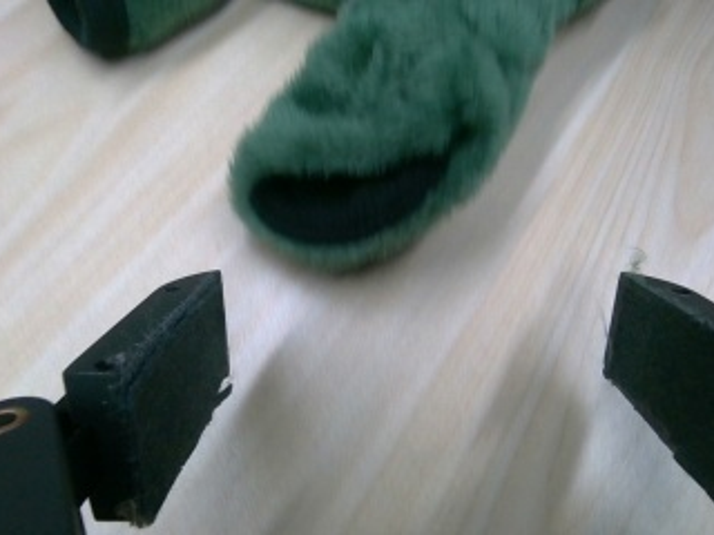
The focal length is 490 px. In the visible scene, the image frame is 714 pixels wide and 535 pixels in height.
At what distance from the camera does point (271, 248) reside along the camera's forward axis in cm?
12.8

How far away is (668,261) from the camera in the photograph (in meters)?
0.120

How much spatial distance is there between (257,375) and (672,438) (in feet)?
0.274

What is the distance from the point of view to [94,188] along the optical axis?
5.45 inches

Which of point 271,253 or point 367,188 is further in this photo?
point 271,253

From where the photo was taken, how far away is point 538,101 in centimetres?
14.3

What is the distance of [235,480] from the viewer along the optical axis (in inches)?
4.17

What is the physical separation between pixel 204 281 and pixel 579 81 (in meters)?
0.127

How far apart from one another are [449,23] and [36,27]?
0.476 ft

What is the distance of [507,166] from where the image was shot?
0.134m

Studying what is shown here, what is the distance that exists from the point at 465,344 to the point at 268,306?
0.049m

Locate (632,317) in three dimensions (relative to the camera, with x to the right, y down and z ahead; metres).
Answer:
(0.047, 0.009, 0.081)

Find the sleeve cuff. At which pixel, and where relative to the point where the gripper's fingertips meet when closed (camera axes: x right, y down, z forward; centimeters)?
(349, 206), offset (-1.6, -2.1, -0.5)

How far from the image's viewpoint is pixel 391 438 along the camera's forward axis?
0.353 feet

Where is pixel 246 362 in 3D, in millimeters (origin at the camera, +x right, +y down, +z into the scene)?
(-26, 23, 116)

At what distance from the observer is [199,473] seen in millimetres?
107
